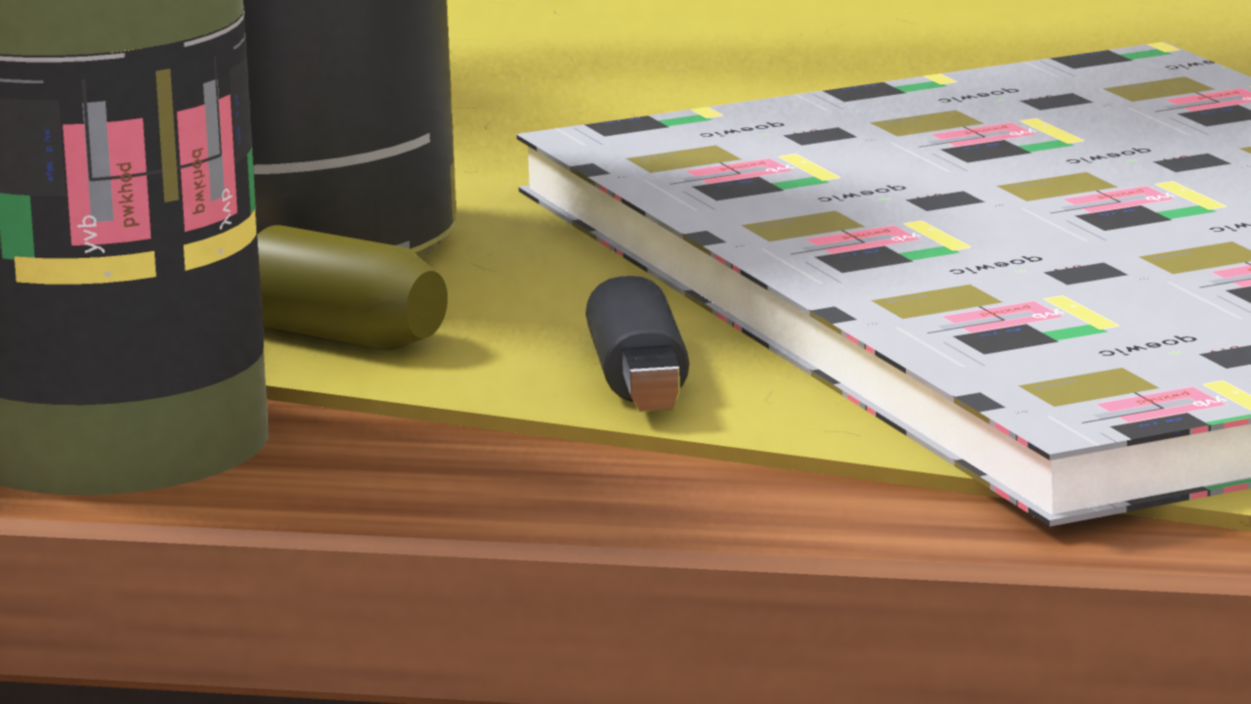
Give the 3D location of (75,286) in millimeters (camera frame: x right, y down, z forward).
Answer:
(-85, -10, 669)

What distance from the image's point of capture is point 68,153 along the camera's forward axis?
2.172 ft

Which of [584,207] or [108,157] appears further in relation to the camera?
[584,207]

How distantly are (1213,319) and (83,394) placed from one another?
0.18 meters

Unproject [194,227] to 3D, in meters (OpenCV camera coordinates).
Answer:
(-0.067, -0.019, 0.673)

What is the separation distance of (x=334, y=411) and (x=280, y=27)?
77 millimetres

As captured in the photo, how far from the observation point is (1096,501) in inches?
25.58

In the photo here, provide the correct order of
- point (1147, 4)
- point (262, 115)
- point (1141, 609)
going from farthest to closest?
1. point (1147, 4)
2. point (262, 115)
3. point (1141, 609)

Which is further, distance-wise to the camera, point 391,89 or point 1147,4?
point 1147,4

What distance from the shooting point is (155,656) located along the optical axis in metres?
0.67

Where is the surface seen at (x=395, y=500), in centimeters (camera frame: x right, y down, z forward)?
(-3.6, 2.3, 67.3)

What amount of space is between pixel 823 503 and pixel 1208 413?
2.39 inches

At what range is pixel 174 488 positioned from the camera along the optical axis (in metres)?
0.68

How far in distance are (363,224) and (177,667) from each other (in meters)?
0.12

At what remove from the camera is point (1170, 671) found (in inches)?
24.98

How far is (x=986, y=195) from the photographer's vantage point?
0.78 m

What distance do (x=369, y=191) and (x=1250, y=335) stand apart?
166 mm

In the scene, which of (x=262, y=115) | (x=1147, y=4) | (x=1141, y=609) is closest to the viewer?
(x=1141, y=609)

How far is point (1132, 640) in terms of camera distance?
634 mm

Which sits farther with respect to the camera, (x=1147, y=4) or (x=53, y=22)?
(x=1147, y=4)

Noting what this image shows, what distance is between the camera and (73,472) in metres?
0.68

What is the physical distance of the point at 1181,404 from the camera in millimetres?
661

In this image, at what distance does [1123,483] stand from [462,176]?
0.23m
